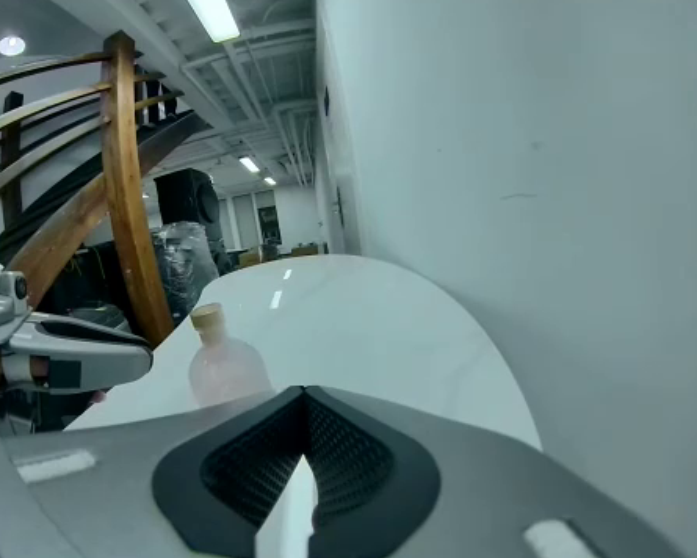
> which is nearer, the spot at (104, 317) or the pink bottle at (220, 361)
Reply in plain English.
I'd say the pink bottle at (220, 361).
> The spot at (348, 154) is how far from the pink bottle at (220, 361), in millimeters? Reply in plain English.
Estimated: 1111 mm.
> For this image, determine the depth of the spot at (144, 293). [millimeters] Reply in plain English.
Estimated at 963 mm.
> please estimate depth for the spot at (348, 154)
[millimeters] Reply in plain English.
I'd estimate 1061 mm.
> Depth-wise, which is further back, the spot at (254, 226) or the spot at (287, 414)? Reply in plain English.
The spot at (254, 226).
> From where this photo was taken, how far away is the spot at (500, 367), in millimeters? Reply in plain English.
The camera is 224 mm from the spot at (500, 367).
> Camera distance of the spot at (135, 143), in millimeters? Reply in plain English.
Looks like 865 mm.
